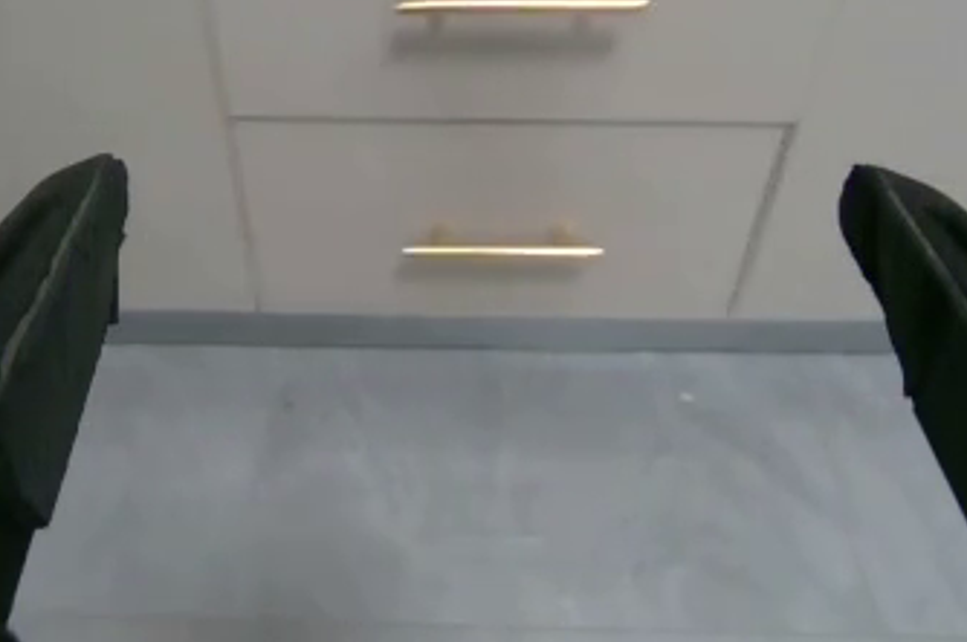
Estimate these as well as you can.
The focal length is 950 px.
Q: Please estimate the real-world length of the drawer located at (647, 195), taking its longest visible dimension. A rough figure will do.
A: Approximately 0.43 m.
